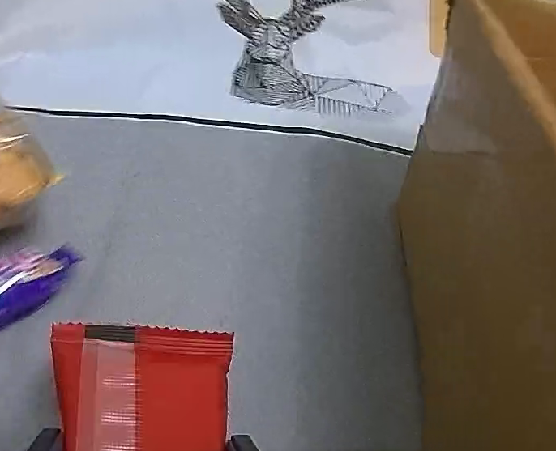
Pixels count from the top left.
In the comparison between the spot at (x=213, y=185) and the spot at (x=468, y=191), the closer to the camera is the spot at (x=468, y=191).
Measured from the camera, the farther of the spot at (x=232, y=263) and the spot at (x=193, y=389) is the spot at (x=232, y=263).
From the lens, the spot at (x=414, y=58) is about 0.455 m away.
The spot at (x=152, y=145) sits 0.346 m from the camera.
